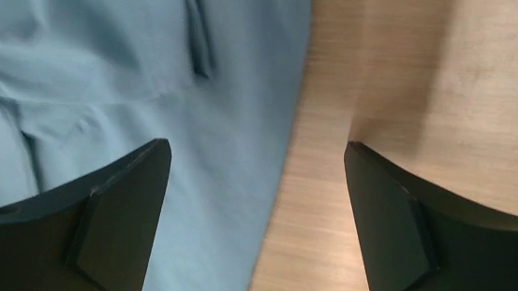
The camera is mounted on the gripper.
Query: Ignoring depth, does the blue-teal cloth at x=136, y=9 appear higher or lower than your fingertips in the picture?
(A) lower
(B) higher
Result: (B) higher
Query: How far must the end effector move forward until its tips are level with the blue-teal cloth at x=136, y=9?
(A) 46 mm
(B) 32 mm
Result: (A) 46 mm
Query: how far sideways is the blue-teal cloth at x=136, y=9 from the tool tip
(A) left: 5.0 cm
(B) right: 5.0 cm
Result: (A) left: 5.0 cm
